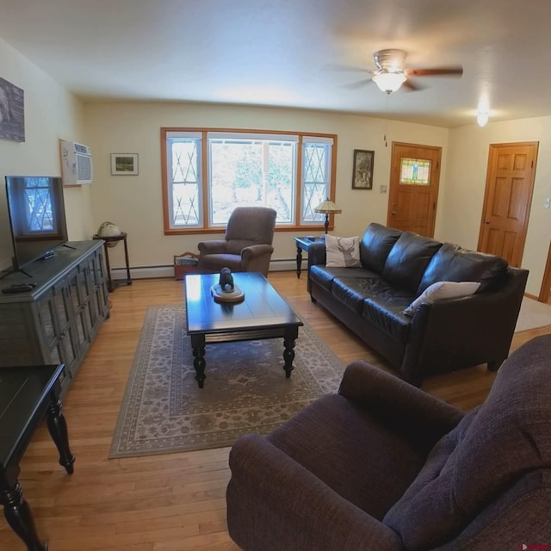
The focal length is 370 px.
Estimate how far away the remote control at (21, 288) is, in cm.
209.0
